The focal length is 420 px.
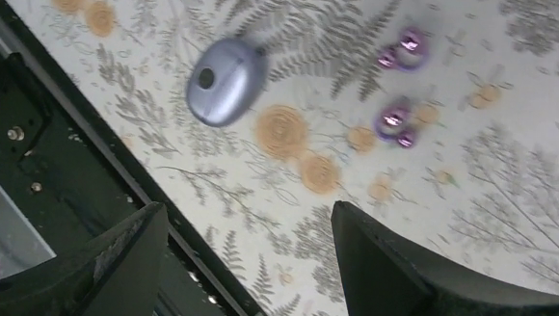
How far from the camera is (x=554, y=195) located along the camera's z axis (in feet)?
0.849

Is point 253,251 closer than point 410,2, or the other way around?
point 410,2

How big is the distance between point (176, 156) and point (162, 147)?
1.5 centimetres

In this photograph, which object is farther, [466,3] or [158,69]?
[158,69]

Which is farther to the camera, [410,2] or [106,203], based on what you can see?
[106,203]

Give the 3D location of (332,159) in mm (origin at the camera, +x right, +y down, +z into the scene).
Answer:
(36, 1, 297)

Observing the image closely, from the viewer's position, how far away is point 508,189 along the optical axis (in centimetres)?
26.6

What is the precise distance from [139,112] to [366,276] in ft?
0.900

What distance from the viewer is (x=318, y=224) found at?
0.312m

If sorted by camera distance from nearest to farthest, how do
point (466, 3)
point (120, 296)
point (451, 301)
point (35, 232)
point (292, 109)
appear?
point (451, 301) < point (120, 296) < point (466, 3) < point (292, 109) < point (35, 232)

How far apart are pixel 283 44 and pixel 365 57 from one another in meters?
0.056

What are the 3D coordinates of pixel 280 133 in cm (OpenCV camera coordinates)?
(0.0, -1.8, 30.4)

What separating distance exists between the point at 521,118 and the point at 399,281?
8.27 inches

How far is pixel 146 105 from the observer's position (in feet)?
1.096

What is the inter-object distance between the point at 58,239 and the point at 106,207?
0.075 metres

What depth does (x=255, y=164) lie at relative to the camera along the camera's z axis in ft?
1.036

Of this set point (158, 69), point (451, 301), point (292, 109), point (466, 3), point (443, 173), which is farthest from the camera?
point (158, 69)

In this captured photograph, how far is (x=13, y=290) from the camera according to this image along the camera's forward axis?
0.230ft

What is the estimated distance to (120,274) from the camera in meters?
0.097

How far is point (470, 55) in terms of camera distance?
0.835 feet

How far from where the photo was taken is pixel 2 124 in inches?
14.93

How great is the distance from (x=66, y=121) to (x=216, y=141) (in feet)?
0.496

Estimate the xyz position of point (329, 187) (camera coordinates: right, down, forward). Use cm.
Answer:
(3.5, 2.1, 30.2)
